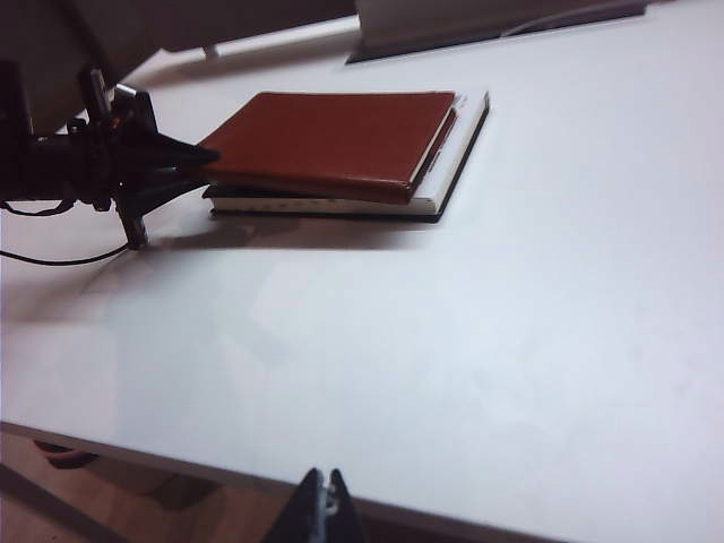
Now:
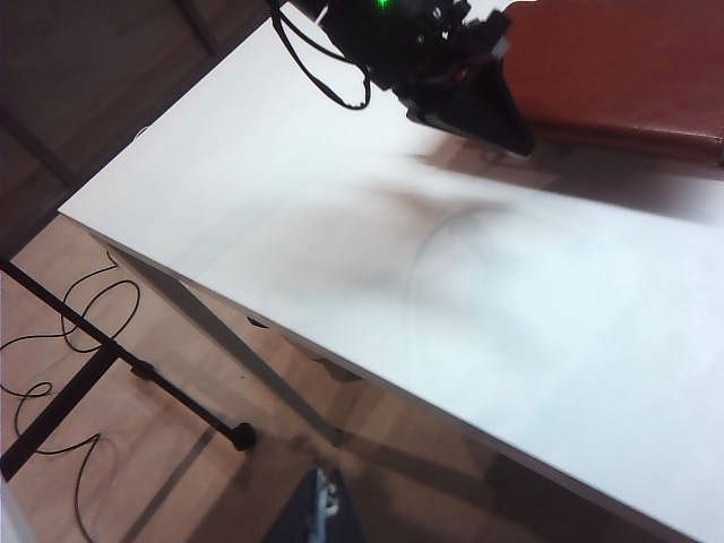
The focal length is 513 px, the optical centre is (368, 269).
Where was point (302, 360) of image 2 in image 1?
[127, 499]
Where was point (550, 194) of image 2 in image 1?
[298, 248]
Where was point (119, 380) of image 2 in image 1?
out of view
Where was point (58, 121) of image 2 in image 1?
out of view
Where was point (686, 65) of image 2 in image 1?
[378, 135]
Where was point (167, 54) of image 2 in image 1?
out of view
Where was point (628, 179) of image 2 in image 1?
[355, 227]
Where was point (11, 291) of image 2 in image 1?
out of view
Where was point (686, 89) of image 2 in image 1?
[378, 152]
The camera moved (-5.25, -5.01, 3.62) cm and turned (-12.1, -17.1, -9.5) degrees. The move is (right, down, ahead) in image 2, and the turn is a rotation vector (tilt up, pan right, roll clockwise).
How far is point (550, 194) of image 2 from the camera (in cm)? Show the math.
Same point in image 1: (298, 248)
Lens distortion: small
With the camera's turn undone = (298, 248) rotated by (12.1, 17.1, 9.5) degrees = (466, 137)
Parallax in x = 466 - 550 = -84 px
Pixels from centre = 466 - 368 = 98 px
Depth = (focal length * move right - pixels from centre * move ahead) / parallax = (513 * (-5.25) - 98 * 3.62) / (-84) = (-2693.25 - 354.76) / (-84) = -3048.01 / (-84) = 36.3 cm
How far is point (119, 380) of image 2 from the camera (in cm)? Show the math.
Same point in image 1: out of view, so can't triangulate
Depth by eye: about 156.2 cm
